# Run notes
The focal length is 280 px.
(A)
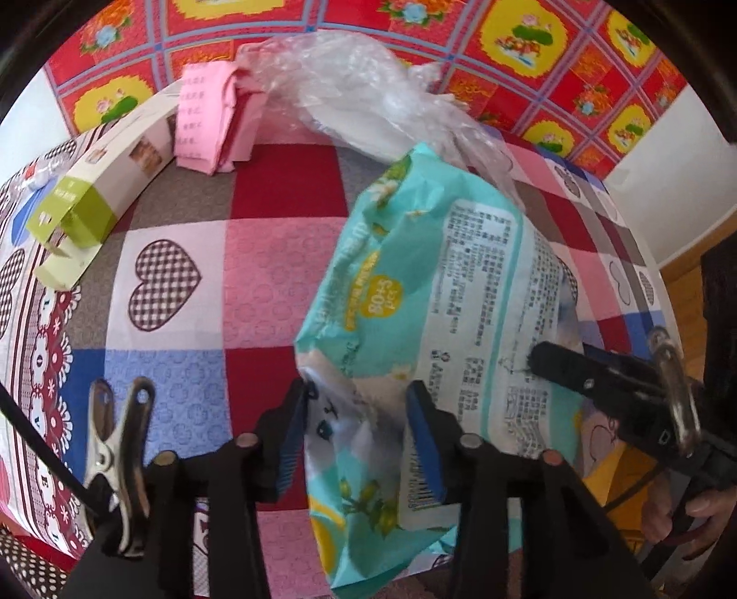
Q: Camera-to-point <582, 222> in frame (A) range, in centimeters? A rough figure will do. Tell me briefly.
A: Somewhere near 25 cm.
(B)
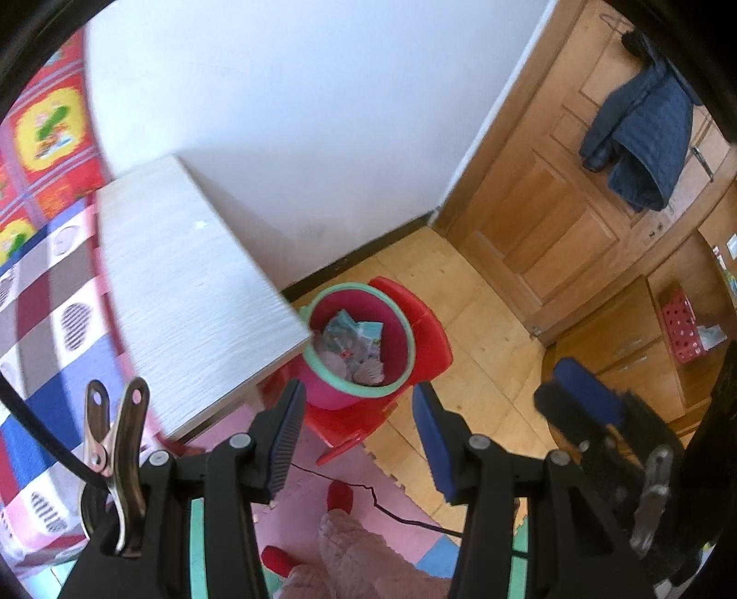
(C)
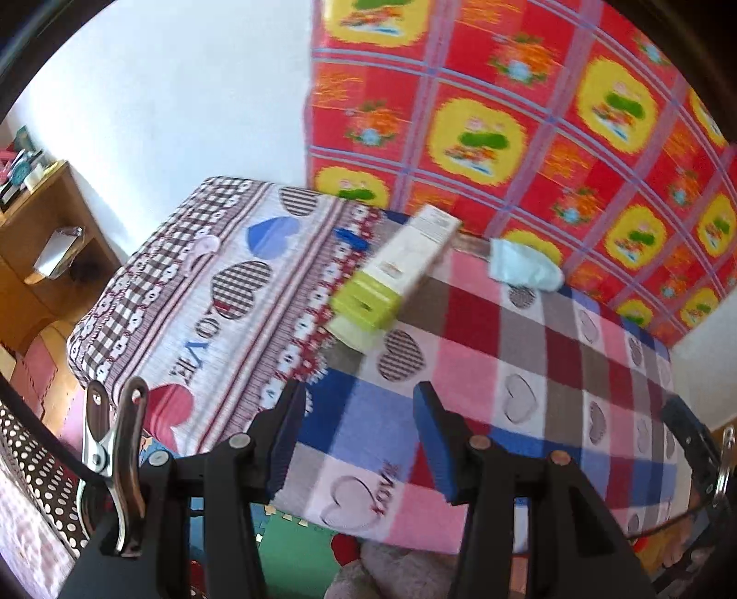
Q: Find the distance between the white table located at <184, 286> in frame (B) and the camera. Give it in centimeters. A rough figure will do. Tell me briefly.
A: 23 cm.
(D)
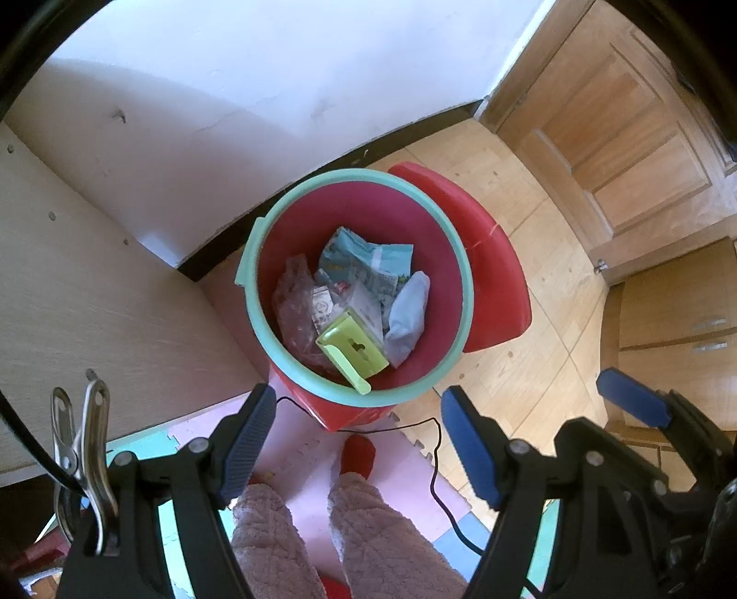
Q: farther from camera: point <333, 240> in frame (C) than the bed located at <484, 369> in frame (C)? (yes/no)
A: yes
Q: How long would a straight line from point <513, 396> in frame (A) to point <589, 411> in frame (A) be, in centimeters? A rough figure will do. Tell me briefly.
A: ~11 cm
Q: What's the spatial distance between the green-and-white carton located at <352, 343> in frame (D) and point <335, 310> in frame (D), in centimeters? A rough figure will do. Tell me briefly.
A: Roughly 18 cm in a straight line.
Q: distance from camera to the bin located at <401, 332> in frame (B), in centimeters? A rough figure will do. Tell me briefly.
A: That's 62 cm.
